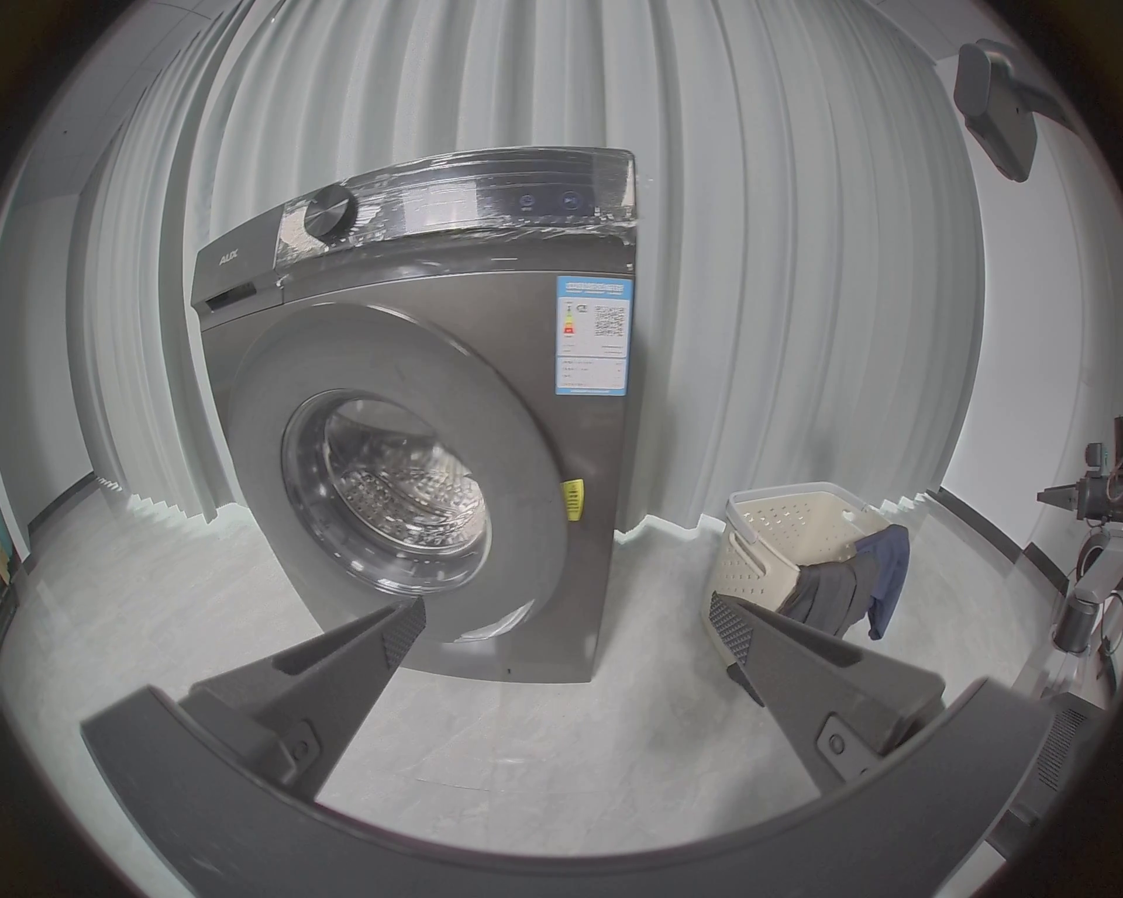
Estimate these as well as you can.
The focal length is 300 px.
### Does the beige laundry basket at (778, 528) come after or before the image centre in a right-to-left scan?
before

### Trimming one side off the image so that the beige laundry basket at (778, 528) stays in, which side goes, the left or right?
left

